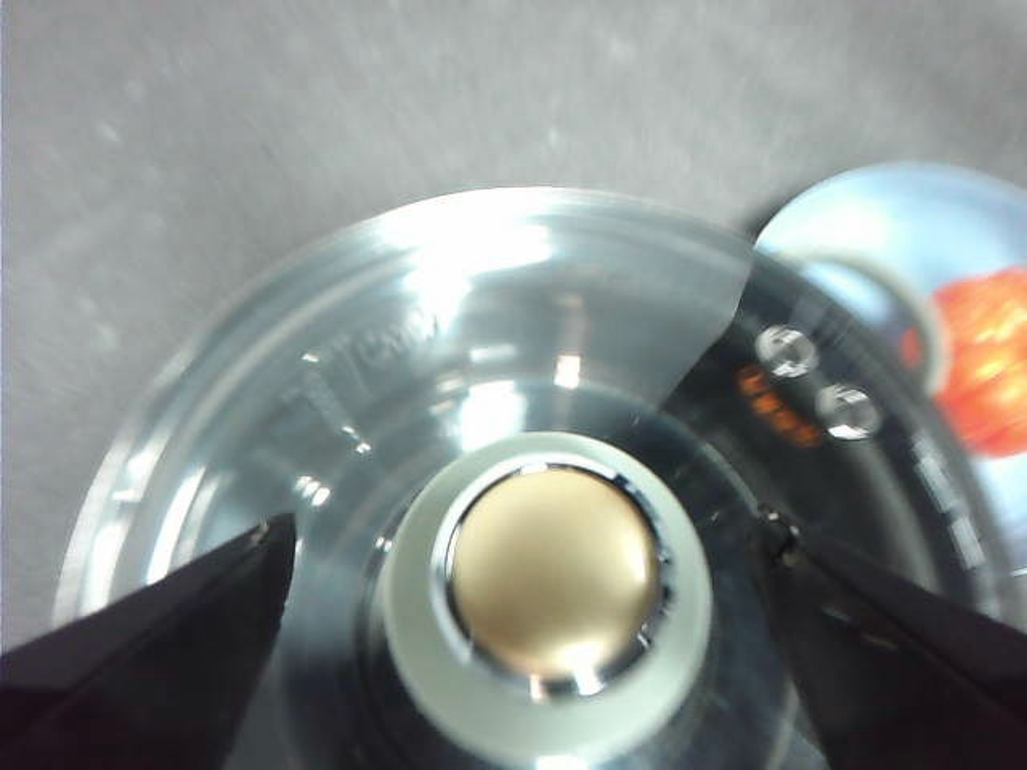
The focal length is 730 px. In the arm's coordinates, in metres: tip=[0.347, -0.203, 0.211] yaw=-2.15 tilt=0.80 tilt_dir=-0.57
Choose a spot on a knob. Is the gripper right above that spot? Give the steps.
Knob: pixel (554, 579)
Spot straight below the gripper: (525, 536)
Gap right in the picture: about 0.005 m
Gap up in the picture: about -0.008 m
Picture right, in the arm's axes = (cos(yaw), sin(yaw)) = (cos(-2.15), sin(-2.15)) = (-0.547, -0.837)
Picture up, in the arm's axes = (-sin(yaw), cos(yaw)) = (0.837, -0.547)
Move = gap right * picture right + gap up * picture up = 0.005 * (-0.547, -0.837) + (-0.008) * (0.837, -0.547) = (-0.009, 0.000) m
Goal = tip + move = (0.347, -0.203) + (-0.009, 0.000) = (0.338, -0.203) m
Length of the move = sqrt((-0.009)^2 + 0.000^2) = 0.009 m
Lined up (within 0.02 m)? 0.009 < 0.02, so yes
